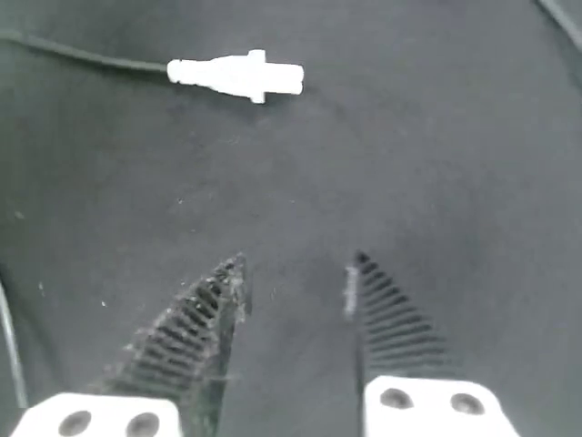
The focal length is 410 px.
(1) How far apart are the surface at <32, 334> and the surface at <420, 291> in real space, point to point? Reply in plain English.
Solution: I'd say 0.186 m.
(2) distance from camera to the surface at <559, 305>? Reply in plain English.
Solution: I'd say 0.233 m.
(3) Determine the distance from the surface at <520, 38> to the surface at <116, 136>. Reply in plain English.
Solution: About 0.195 m, straight-line.
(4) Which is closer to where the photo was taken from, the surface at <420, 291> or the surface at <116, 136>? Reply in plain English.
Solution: The surface at <116, 136> is closer.
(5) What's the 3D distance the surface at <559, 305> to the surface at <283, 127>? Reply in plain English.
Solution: Around 0.185 m.
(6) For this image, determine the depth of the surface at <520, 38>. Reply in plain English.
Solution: About 0.201 m from the camera.
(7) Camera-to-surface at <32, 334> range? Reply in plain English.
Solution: Depth: 0.185 m.
